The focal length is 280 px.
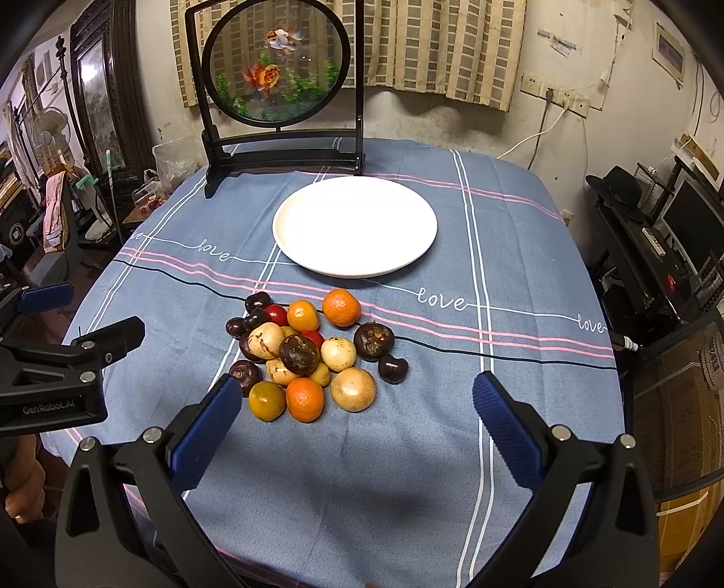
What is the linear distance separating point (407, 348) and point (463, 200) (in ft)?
1.075

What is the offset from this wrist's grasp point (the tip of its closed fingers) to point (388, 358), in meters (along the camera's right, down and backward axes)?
(0.030, 0.031, -0.161)

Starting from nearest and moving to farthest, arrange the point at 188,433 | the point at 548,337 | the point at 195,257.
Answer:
the point at 188,433, the point at 548,337, the point at 195,257

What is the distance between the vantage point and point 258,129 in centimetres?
108.7

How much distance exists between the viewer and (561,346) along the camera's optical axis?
0.966 ft

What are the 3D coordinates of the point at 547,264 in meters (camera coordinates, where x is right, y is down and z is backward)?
(0.313, -0.051, -0.384)

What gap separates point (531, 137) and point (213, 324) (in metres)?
1.269

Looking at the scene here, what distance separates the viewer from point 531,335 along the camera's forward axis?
0.311m

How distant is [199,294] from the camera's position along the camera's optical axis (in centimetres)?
36.0

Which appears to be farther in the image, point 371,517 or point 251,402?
point 251,402

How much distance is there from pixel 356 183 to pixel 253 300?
0.297 metres

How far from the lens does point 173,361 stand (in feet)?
0.977

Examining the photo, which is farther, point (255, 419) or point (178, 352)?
point (178, 352)

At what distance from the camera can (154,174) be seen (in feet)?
3.594

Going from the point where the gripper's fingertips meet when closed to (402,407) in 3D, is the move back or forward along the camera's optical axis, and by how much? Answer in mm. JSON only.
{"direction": "forward", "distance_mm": 142}

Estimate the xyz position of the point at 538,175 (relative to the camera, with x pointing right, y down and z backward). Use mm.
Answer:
(835, -558, -1005)

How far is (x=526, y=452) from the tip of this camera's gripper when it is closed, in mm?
84

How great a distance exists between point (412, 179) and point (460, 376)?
15.99 inches

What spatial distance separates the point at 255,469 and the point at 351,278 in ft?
0.828

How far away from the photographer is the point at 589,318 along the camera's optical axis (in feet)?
1.056

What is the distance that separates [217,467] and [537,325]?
42.4 cm

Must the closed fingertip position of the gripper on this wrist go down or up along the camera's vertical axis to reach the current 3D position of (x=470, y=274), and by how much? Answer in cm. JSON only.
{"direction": "up", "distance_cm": 6.6}

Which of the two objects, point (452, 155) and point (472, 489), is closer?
point (472, 489)

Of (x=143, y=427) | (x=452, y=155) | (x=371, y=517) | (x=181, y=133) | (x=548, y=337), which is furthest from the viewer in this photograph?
(x=181, y=133)

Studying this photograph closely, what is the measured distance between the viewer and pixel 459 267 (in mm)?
387

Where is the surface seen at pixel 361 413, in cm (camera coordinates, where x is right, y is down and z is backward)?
(0.3, 12.2, -26.9)

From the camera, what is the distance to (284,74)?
0.389m
